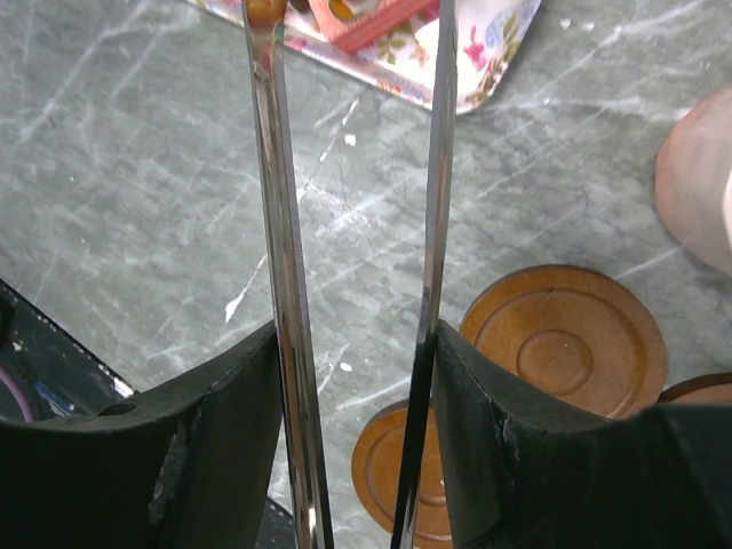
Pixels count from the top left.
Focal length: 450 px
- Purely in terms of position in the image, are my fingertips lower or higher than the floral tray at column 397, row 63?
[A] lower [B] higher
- A
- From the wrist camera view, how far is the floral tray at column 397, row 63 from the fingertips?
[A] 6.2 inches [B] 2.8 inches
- A
